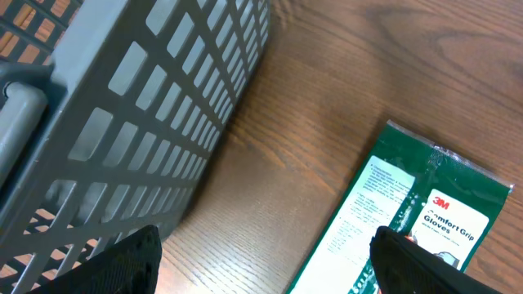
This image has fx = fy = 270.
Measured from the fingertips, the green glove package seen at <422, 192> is 9.9 in away.
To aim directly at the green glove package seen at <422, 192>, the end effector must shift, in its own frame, down.
